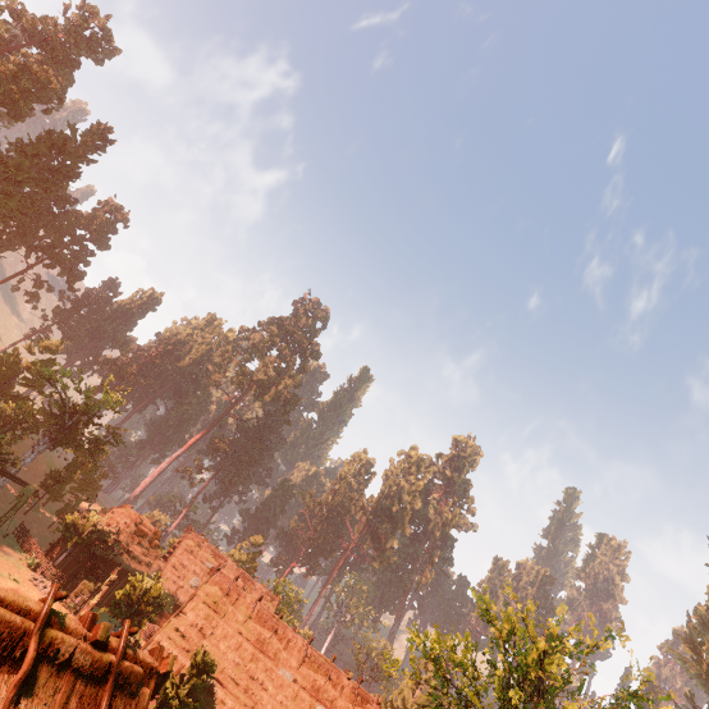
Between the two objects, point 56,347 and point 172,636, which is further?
point 56,347

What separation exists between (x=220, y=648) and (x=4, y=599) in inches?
770

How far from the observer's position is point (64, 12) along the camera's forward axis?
52.6 meters

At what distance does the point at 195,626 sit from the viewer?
23.8m

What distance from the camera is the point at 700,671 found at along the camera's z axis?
212ft

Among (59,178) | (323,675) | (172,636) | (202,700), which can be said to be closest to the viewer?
(202,700)

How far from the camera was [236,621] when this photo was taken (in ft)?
82.5

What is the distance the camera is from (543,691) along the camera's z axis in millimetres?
19829

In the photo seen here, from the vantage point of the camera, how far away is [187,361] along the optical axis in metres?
79.4

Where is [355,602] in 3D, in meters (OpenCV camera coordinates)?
(0.31, 43.96, 75.50)

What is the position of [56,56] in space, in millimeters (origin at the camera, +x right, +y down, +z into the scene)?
(-38830, -39093, 52779)

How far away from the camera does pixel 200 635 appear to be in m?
23.6

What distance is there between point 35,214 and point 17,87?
636 inches

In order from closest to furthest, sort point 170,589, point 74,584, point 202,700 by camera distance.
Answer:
point 202,700 → point 74,584 → point 170,589

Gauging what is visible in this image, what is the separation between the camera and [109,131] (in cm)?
5571

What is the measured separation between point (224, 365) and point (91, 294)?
25.0 meters

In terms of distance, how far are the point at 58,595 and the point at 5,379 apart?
5138cm

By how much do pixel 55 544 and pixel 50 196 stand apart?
145 feet

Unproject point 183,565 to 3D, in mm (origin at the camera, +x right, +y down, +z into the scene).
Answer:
(-16421, 20203, 41151)

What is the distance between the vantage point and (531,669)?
743 inches

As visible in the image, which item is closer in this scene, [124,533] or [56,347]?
[124,533]

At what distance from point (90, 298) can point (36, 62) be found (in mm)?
33756
